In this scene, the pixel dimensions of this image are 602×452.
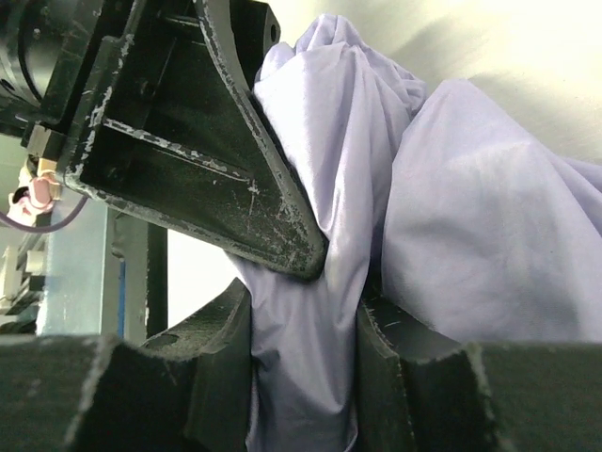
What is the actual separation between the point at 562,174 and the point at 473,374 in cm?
8.1

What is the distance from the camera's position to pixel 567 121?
0.116 meters

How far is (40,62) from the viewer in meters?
0.149

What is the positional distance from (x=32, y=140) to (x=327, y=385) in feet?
0.416

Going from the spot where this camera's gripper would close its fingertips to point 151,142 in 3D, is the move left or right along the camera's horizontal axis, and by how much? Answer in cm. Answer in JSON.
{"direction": "left", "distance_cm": 5.0}

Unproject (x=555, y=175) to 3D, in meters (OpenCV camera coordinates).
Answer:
(0.064, -0.012, 0.092)

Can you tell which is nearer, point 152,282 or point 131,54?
point 131,54

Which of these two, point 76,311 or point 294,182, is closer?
point 294,182

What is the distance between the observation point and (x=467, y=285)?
0.325 ft

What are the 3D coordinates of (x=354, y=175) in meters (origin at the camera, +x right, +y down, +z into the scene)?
(0.014, -0.013, 0.101)

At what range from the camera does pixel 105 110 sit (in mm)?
121

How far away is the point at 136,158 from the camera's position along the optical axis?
13.0 centimetres

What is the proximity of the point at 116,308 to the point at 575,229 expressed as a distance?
0.387 metres

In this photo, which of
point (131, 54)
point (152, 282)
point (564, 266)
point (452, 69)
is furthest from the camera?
point (152, 282)

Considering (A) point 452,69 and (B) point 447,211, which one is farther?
(A) point 452,69

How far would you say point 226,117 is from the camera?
123 mm

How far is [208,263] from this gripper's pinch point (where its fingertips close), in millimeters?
129

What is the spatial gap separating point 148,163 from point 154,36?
43mm

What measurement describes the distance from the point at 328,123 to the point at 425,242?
4.3 centimetres

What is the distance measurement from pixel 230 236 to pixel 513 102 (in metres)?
0.109

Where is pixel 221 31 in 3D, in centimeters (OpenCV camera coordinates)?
(-2.7, -6.5, 12.4)

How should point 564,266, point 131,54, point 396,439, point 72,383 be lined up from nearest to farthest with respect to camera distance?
1. point 72,383
2. point 396,439
3. point 564,266
4. point 131,54

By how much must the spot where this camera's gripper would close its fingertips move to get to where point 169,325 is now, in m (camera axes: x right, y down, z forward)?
(-0.102, 0.062, 0.139)

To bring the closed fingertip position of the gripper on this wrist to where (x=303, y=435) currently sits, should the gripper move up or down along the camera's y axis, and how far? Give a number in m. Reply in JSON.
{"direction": "down", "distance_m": 0.040}

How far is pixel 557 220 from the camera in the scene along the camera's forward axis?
90mm

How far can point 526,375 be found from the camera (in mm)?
33

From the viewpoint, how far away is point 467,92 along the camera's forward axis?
0.354ft
